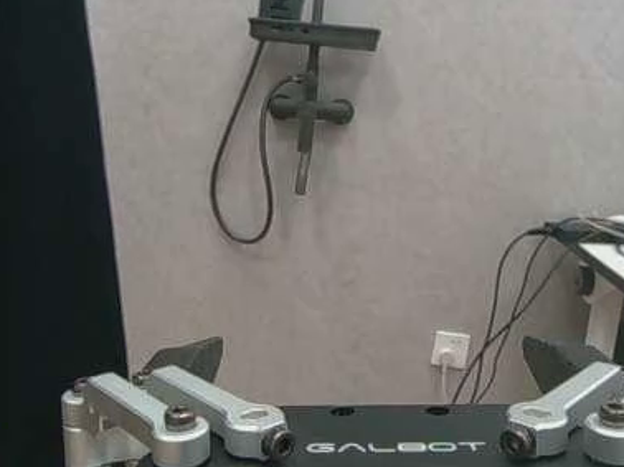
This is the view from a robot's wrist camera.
How far away does the spot at (576, 299) sit from the point where this was shot (meters)? Return JSON. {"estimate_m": 1.53}
What's the camera depth reading for the spot at (233, 250) (meters)? Return JSON. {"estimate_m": 1.59}
Less than 0.8 meters between the lens and the spot at (364, 2)? Return JSON. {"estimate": false}
Depth reading at the spot at (279, 192) (meters)? Return JSON. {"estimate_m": 1.55}
How far from the camera would you say the spot at (288, 241) is (meters)? Return JSON. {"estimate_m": 1.57}
Estimate the distance between the camera and the spot at (408, 68). Measure in meters. Return JSON. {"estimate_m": 1.46}
How far is it from the spot at (279, 192) over to the spot at (408, 68) (meters)? Return JSON. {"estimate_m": 0.42}
